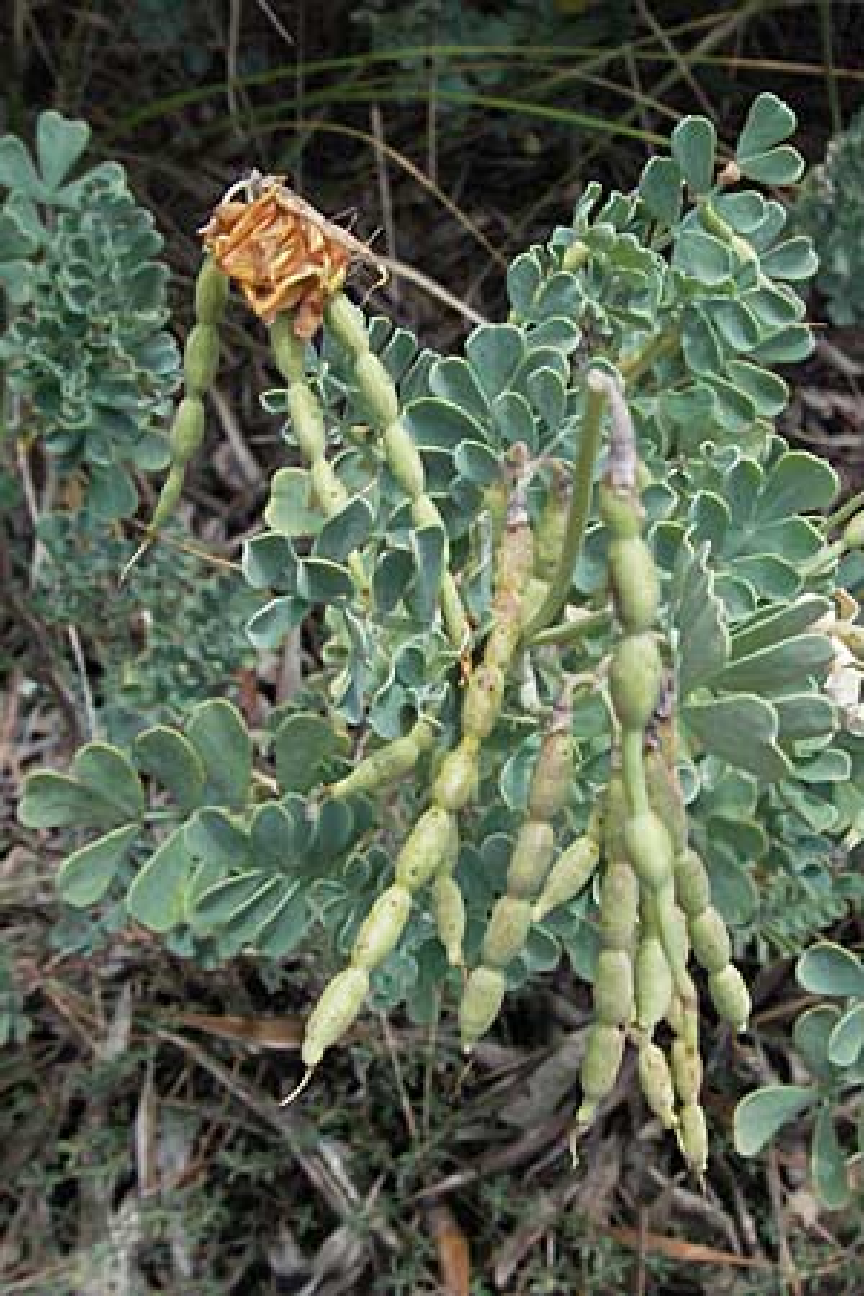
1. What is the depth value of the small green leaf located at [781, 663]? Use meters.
0.267 m
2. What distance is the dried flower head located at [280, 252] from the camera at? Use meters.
0.280 m
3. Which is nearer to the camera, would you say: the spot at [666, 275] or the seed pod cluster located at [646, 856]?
the seed pod cluster located at [646, 856]
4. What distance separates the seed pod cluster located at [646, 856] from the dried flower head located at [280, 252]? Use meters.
0.074 m
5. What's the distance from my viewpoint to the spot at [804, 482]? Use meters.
0.318 m
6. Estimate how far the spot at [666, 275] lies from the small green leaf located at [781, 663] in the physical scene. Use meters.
0.077 m
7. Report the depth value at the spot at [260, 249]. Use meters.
0.280 m
